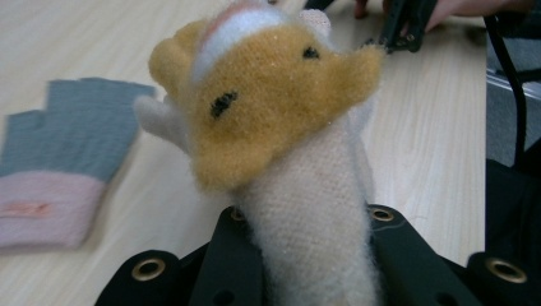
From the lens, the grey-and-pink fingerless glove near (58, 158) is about 20.8 cm away.
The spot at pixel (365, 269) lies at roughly 6.6 cm from the camera.
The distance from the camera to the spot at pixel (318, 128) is 7.1 cm.
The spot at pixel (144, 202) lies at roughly 21.4 cm from the camera.
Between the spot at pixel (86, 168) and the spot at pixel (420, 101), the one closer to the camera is the spot at pixel (86, 168).
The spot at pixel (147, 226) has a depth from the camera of 20.6 cm.
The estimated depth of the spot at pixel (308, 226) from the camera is 6.7 cm.
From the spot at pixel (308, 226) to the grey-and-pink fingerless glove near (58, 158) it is 22.2 cm.
